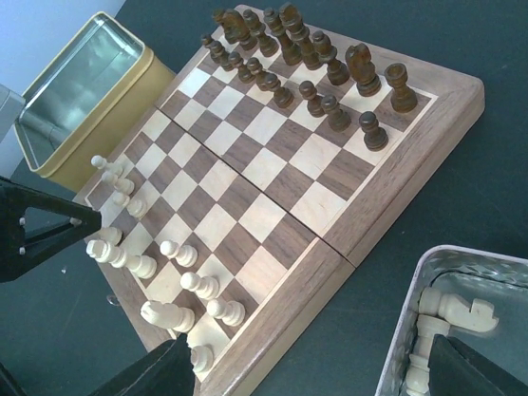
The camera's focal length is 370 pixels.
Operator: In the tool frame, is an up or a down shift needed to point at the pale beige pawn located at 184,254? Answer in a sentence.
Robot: Shift down.
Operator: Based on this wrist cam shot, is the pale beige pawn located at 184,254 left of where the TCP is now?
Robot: yes
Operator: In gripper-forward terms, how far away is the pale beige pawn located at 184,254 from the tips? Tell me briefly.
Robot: Approximately 165 millimeters.
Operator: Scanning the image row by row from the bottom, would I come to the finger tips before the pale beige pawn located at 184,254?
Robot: Yes.
